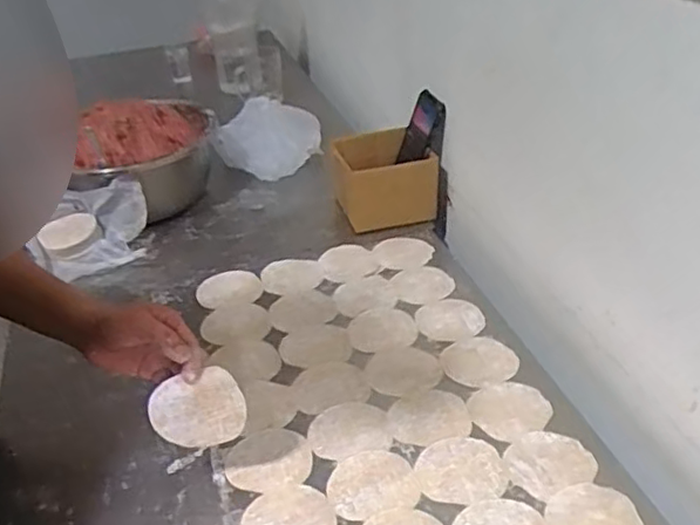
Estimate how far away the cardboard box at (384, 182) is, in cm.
107.3
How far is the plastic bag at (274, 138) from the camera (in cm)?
121.8
